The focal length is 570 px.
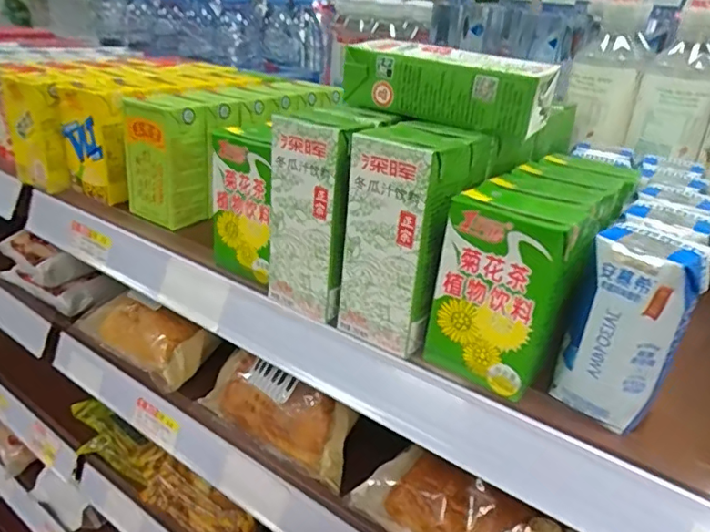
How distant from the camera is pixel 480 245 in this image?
0.310m

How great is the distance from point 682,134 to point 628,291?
0.918 ft

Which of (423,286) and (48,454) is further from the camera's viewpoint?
(48,454)

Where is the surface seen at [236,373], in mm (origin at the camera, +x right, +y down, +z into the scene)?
(-111, 100, 528)

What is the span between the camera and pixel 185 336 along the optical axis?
58.2 centimetres

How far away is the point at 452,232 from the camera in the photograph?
0.316 m

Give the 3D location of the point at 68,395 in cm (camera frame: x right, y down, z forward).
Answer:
(-36.6, 16.6, 72.2)

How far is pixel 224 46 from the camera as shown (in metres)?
0.770

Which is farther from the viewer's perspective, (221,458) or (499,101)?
(221,458)

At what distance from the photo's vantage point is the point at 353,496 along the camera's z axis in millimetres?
423

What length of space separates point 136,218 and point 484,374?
350 millimetres

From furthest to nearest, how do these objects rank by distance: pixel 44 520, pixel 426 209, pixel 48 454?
pixel 44 520
pixel 48 454
pixel 426 209

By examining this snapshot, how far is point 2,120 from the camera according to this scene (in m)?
0.635

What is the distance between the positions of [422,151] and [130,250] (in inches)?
12.85

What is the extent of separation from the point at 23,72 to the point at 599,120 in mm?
586

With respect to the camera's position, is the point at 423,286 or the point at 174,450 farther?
the point at 174,450

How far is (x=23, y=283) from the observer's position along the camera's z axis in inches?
28.44

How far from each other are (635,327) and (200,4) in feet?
2.295

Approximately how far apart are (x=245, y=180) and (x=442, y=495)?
0.874 ft

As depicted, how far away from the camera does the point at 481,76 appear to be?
33.6 centimetres

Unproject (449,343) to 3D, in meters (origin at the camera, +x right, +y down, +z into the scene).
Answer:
(0.057, 0.047, 0.344)

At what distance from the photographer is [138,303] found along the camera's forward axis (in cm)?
58.8

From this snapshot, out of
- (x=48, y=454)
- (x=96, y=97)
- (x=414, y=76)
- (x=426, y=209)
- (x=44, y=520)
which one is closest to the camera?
(x=426, y=209)
